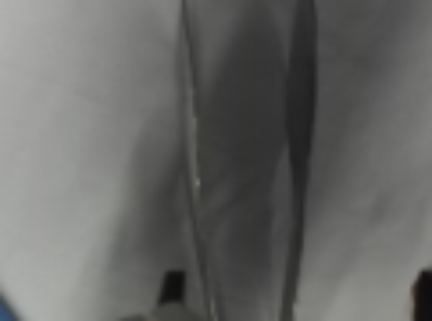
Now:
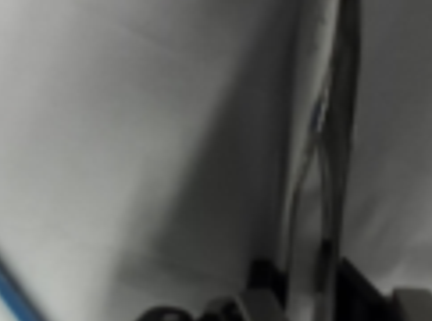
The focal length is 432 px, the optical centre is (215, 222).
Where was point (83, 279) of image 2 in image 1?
[46, 282]
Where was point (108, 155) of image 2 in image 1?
[65, 185]
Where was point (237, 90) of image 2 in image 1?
[161, 136]
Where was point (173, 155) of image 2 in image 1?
[114, 184]
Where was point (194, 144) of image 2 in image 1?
[130, 176]
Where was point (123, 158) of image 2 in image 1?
[76, 188]
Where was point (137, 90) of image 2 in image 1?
[85, 138]
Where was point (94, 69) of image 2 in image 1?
[53, 123]
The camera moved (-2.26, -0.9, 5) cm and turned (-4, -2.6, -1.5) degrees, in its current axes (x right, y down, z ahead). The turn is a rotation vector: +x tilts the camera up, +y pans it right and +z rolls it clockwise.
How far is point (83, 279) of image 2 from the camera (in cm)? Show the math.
Same point in image 1: (46, 282)
Lens distortion: small
Corrected for the turn = (46, 282) rotated by (4, 2.6, 1.5) degrees = (68, 247)
Parallax in y = 247 - 279 = -32 px
Pixels from centre = 247 - 222 = 25 px
Depth = (focal length * move down - pixels from centre * move ahead) / parallax = (432 * (-0.9) - 25 * 5) / (-32) = (-388.8 - 125) / (-32) = -513.8 / (-32) = 16.1 cm
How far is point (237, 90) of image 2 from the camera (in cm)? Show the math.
Same point in image 1: (161, 136)
Lens distortion: small
Corrected for the turn = (161, 136) rotated by (4, 2.6, 1.5) degrees = (183, 103)
Parallax in x = 183 - 237 = -54 px
Pixels from centre = 183 - 215 = -32 px
Depth = (focal length * move right - pixels from centre * move ahead) / parallax = (432 * (-2.26) - (-32) * 5) / (-54) = (-976.32 - (-160)) / (-54) = -816.32 / (-54) = 15.1 cm
